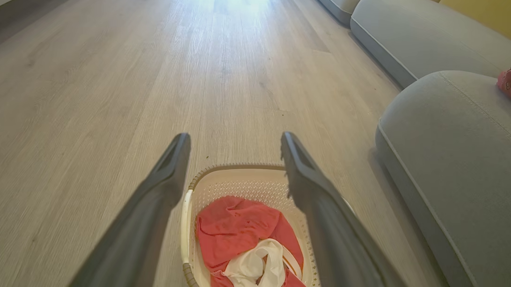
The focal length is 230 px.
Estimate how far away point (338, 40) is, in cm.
159.1
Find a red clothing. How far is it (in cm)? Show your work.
Position in the image: (238, 222)
Edge pixels: (201, 249), (289, 224)
Span in the image = √((289 − 201)² + (249 − 224)²) = 91 px
Real span ≈ 19.2 cm
Depth = focal length × real span / span in the image = 230 × 19.2 / 91 = 48.5 cm
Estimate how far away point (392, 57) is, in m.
1.25
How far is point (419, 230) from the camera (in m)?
0.60
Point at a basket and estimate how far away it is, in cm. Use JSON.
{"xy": [255, 182], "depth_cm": 50.2}
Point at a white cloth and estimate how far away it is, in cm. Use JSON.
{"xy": [246, 269], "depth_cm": 41.8}
